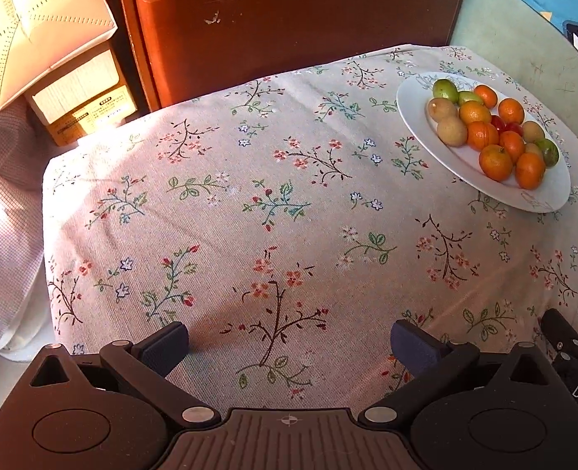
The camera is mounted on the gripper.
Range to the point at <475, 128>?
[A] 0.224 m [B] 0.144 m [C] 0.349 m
A
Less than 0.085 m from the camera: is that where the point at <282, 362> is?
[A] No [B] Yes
A
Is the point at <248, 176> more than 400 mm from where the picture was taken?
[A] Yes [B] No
B
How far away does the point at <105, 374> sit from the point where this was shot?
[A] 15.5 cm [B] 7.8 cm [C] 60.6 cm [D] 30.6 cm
B
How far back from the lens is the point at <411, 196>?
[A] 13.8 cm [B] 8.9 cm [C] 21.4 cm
C
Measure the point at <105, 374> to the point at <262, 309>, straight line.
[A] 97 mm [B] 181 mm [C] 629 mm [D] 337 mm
A
